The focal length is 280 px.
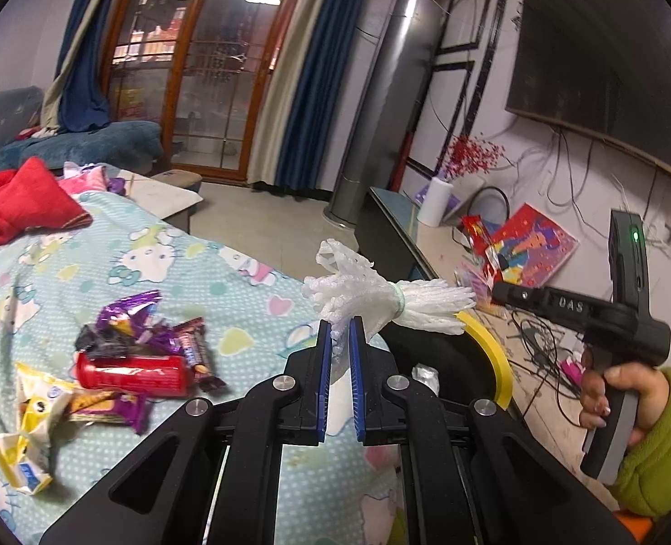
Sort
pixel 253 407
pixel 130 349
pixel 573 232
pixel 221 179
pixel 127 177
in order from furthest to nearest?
1. pixel 221 179
2. pixel 127 177
3. pixel 573 232
4. pixel 130 349
5. pixel 253 407

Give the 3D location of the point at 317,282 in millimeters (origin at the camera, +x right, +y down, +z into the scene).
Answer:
(-9, 5, 138)

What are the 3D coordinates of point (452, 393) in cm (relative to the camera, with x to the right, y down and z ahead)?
(21.6, 22.8, 45.4)

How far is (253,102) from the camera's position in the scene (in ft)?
6.173

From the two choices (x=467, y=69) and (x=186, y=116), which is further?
(x=186, y=116)

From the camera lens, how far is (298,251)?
5.032ft

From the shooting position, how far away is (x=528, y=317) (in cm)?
68.7

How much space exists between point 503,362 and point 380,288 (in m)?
0.377

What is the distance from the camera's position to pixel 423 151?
1671 millimetres

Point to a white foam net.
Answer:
(382, 299)

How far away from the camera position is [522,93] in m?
0.732

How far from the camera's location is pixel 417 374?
46.6cm

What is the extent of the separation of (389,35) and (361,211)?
49.02 inches

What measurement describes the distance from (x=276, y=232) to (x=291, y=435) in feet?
5.419

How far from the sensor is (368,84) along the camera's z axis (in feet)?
5.026

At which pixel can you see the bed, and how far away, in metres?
(156,264), 0.294 metres

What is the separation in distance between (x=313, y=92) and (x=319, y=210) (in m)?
0.891

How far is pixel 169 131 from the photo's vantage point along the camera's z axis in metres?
1.870

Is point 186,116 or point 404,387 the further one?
point 186,116
